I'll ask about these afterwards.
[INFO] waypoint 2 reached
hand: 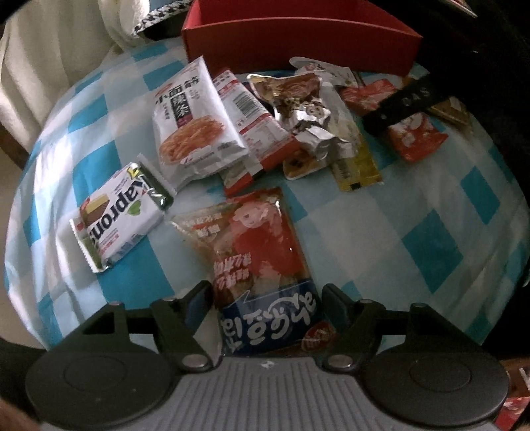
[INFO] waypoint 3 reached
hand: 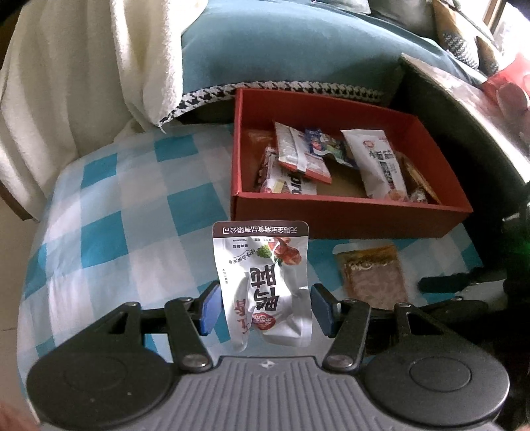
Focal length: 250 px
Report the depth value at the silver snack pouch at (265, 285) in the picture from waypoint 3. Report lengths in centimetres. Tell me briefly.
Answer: Around 15.5 cm.
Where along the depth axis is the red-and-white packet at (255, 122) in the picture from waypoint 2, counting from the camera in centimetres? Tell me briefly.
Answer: 15.6 cm from the camera.
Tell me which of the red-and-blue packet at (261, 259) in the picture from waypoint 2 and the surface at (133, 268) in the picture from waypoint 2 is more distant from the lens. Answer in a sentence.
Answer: The surface at (133, 268) in the picture from waypoint 2 lies farther out.
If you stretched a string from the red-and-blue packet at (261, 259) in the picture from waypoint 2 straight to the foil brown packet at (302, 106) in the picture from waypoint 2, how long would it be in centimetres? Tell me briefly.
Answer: They're about 11.8 cm apart.
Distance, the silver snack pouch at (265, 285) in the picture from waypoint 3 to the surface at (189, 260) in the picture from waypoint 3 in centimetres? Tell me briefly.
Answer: approx 10.6 cm
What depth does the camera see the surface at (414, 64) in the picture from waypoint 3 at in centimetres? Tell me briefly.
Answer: I'd estimate 27.7 cm.
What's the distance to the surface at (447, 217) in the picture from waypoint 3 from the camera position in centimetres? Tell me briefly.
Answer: Estimated at 23.7 cm.
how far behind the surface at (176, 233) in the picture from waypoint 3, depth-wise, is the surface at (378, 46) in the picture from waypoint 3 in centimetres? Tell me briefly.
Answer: by 5.2 cm
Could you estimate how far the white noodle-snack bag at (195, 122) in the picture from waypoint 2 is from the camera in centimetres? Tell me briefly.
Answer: Around 15.7 cm.
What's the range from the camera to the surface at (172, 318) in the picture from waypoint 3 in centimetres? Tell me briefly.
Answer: Around 8.3 cm.
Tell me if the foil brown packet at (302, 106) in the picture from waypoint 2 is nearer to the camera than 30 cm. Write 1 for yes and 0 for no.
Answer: 1
